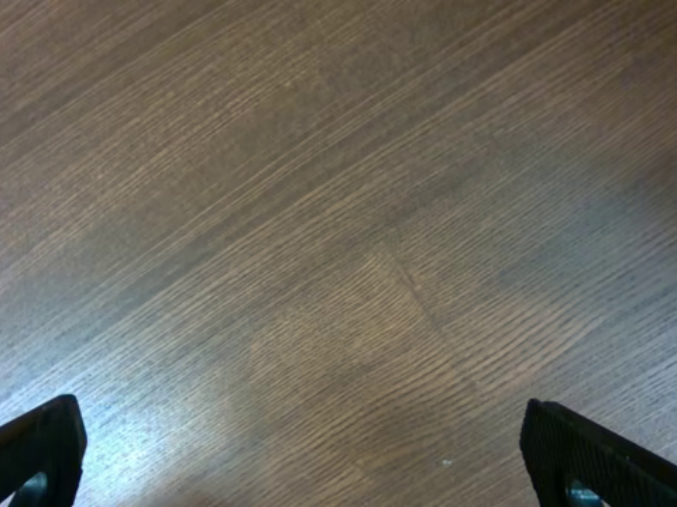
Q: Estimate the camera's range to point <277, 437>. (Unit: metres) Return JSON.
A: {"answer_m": 0.249}
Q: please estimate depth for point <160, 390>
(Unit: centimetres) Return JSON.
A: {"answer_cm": 25.5}
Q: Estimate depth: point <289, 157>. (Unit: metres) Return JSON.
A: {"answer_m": 0.263}
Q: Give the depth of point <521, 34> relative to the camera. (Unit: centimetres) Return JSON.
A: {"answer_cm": 26.2}
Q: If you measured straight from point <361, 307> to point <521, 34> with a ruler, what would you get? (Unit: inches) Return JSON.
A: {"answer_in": 7.0}
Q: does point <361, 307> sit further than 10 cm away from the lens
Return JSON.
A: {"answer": true}
